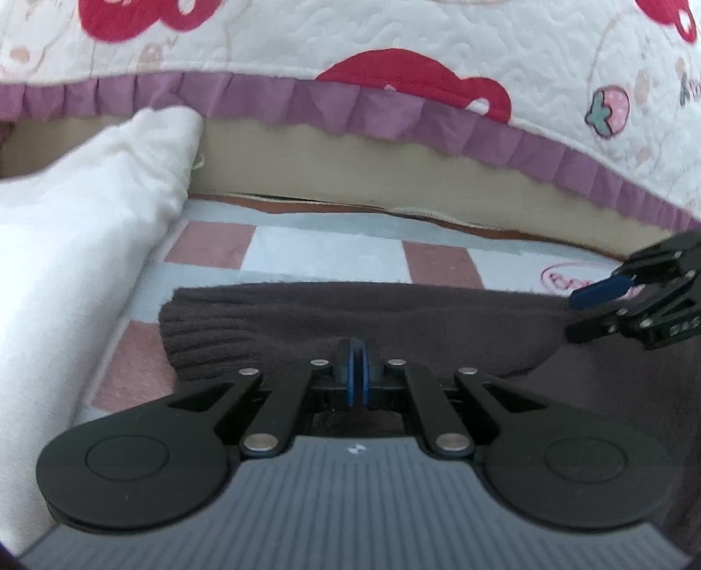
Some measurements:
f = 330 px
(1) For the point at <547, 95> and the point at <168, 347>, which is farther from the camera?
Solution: the point at <547, 95>
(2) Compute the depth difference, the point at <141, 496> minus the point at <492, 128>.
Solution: -24.1 centimetres
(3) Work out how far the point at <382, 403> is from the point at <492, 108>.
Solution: 30.0 centimetres
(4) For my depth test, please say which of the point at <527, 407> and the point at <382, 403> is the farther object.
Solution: the point at <382, 403>
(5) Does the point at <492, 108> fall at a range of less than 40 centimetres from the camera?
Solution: yep
